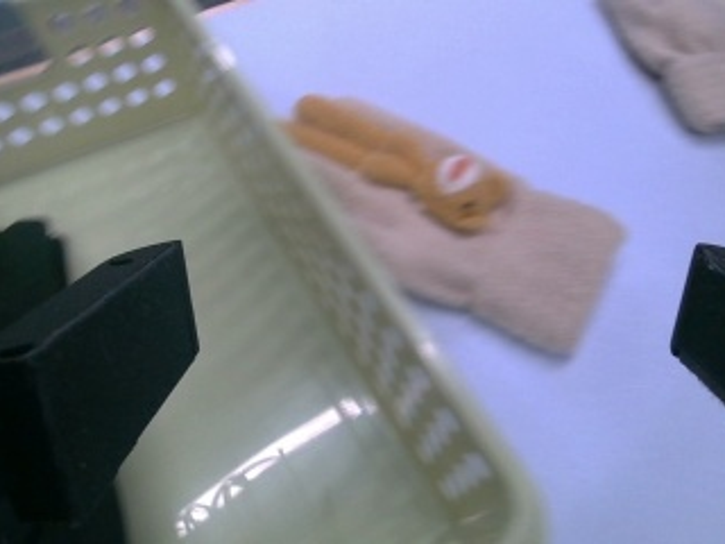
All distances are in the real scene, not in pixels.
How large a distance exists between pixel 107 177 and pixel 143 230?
0.044m

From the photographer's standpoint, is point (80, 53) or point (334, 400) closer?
point (334, 400)

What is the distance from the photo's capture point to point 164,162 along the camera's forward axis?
280 mm

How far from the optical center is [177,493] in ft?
0.629

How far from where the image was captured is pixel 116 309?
0.222ft

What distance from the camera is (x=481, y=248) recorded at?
0.231 metres

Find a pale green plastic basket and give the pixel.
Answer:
(261, 193)

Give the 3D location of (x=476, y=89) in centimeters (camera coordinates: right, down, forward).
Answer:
(7.5, -11.9, 31.4)

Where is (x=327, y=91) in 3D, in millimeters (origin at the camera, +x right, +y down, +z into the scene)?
(-22, -114, 312)

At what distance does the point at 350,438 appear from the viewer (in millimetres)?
203

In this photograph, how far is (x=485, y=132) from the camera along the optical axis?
29.4cm

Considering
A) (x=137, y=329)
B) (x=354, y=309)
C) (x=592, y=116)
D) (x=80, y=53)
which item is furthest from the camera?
(x=592, y=116)

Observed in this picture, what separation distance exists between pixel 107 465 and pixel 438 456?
125mm

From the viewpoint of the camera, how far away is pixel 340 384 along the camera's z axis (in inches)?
8.44

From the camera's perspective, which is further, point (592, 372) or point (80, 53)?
point (80, 53)

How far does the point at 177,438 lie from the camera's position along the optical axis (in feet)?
0.664

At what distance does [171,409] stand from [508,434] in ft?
0.465

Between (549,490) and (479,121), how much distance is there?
211 mm
